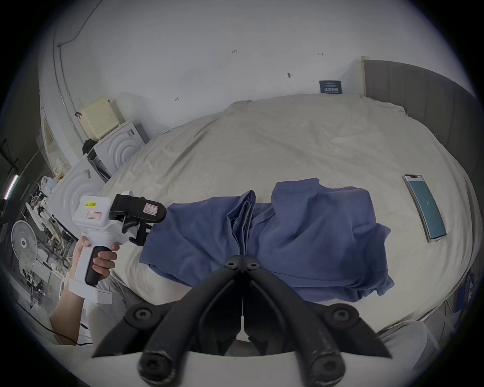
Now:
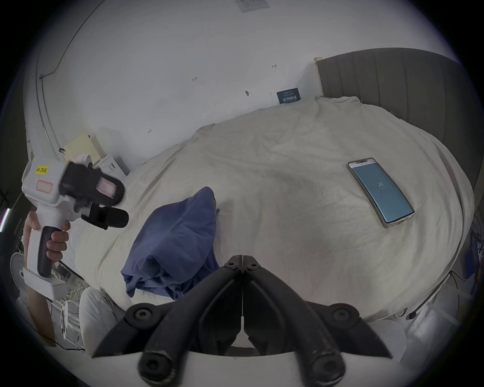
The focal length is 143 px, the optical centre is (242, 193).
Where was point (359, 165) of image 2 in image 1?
[412, 180]
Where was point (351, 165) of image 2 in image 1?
[407, 177]
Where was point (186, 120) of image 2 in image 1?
[219, 93]
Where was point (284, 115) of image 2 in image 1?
[332, 106]
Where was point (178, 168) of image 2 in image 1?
[216, 141]
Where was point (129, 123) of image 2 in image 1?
[155, 89]
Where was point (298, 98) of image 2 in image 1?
[340, 91]
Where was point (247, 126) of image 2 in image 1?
[293, 109]
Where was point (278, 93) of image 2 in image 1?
[321, 82]
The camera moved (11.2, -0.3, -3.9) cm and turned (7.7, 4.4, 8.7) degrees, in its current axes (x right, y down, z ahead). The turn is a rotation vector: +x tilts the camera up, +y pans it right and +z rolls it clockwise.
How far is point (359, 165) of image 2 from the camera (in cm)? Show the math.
Same point in image 1: (412, 180)
Lens distortion: too large to triangulate
Depth ≈ 23.3 cm
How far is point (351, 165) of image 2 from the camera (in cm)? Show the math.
Same point in image 1: (407, 177)
Lens distortion: too large to triangulate
Depth ≈ 24.4 cm
